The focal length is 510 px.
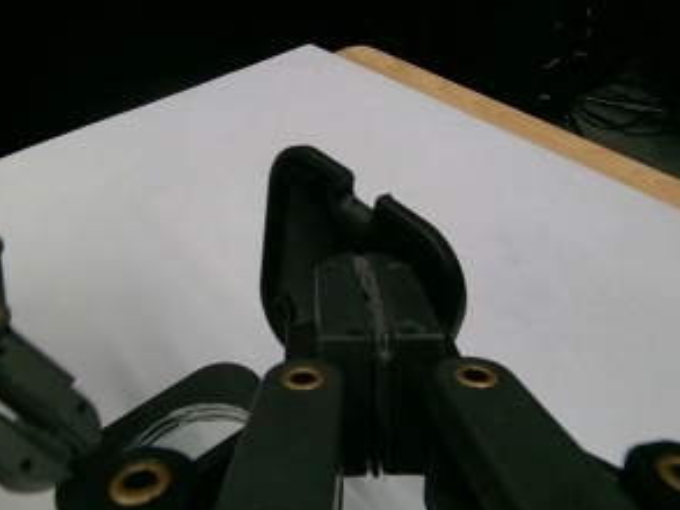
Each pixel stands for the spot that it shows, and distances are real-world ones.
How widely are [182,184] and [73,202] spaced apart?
0.083m

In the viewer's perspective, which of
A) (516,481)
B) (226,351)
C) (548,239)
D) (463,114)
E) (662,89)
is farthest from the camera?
(662,89)

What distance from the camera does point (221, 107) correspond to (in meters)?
0.475

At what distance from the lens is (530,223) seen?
35.3cm

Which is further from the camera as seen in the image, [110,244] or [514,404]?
[110,244]

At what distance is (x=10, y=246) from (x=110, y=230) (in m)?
0.068

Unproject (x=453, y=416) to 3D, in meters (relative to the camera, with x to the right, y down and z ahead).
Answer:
(0.014, 0.021, 0.065)

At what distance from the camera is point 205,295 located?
31.1 centimetres

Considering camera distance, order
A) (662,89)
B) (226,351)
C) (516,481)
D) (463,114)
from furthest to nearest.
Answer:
(662,89) > (463,114) > (226,351) > (516,481)

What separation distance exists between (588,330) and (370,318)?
24.6 cm

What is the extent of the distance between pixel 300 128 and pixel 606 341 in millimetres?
292

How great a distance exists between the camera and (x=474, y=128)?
1.449 feet

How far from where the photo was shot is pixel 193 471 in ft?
0.185

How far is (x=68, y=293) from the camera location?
312 mm

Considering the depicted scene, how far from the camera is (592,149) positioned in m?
0.426

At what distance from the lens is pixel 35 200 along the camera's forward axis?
378 mm

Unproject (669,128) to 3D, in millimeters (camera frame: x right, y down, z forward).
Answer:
(1087, -418, 1710)

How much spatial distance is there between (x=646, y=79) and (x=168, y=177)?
6.051 ft

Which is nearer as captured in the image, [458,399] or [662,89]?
[458,399]

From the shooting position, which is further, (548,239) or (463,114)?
(463,114)

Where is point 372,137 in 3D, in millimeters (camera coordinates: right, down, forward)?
(27, -100, 434)

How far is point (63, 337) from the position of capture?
0.946 ft

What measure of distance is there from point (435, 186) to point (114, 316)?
9.52 inches
